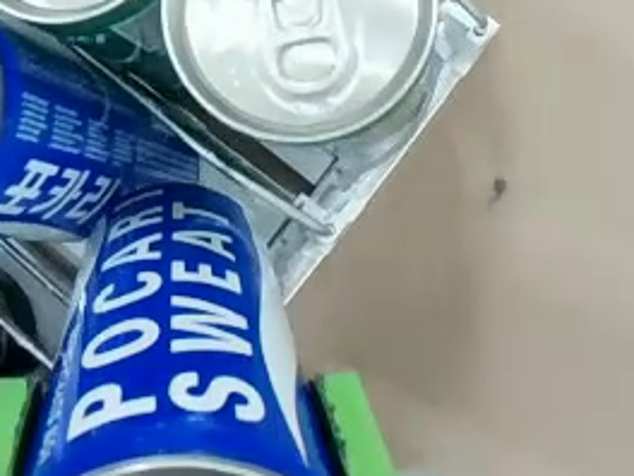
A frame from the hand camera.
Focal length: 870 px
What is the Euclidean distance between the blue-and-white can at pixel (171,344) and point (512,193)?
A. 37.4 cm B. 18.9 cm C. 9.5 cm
B.
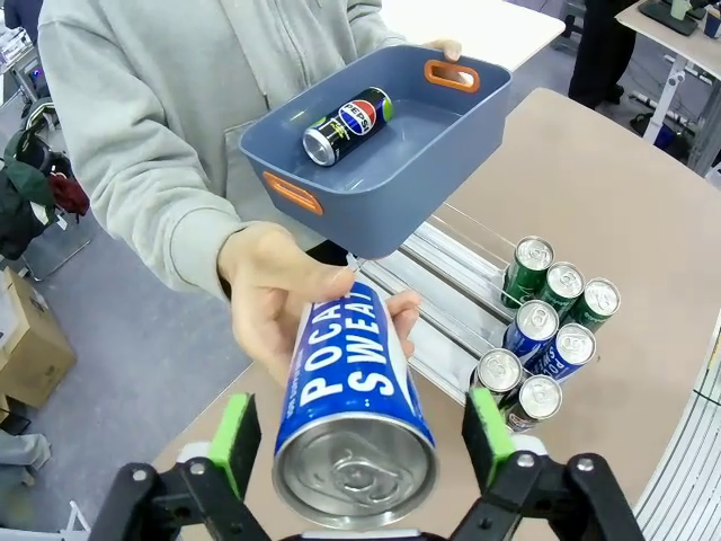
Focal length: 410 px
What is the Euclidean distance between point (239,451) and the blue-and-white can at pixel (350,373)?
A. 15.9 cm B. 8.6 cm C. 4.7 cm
C.
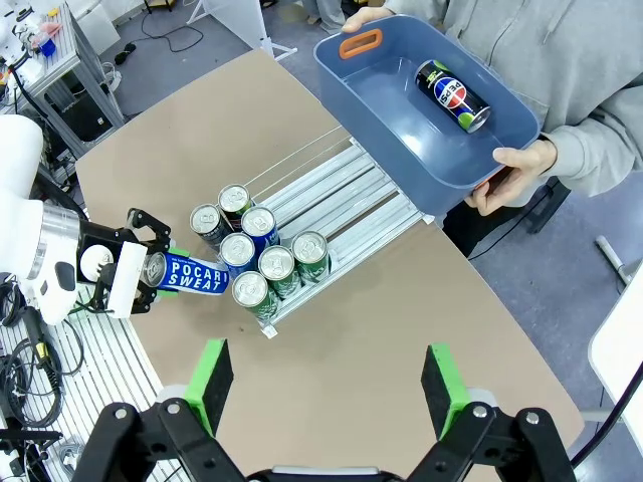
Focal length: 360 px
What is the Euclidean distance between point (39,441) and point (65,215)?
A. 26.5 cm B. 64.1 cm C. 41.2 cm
B.
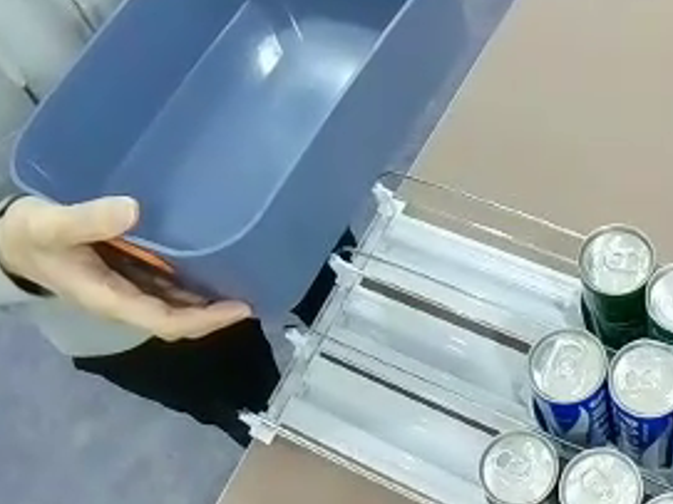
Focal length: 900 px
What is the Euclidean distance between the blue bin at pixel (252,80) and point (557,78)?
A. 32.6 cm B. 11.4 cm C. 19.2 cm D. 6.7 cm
A.
